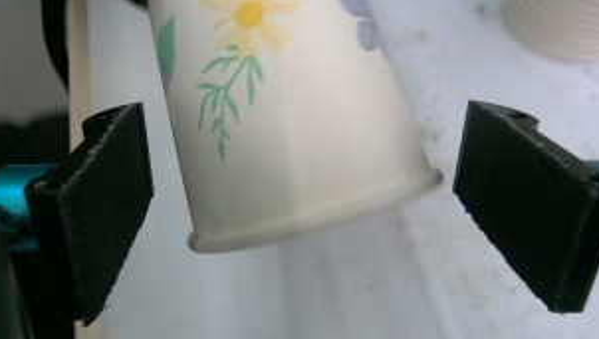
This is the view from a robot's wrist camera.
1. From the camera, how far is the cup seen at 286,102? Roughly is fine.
Approximately 10 cm
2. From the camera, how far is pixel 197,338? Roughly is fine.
Approximately 19 cm
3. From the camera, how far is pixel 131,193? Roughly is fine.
Approximately 10 cm
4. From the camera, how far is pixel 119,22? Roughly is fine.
Approximately 28 cm
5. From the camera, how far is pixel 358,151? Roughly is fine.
Approximately 10 cm
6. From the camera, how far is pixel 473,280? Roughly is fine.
Approximately 20 cm
